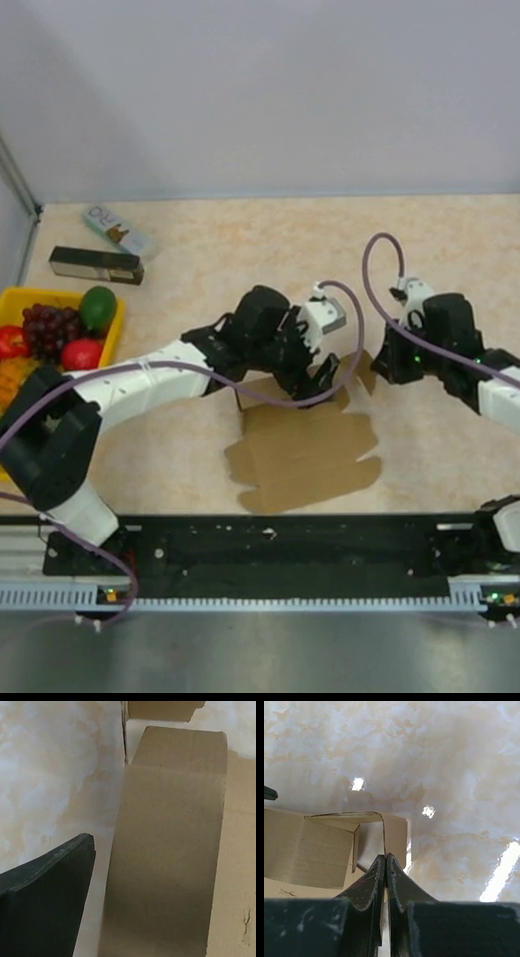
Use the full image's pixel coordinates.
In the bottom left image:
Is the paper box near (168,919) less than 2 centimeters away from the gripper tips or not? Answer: no
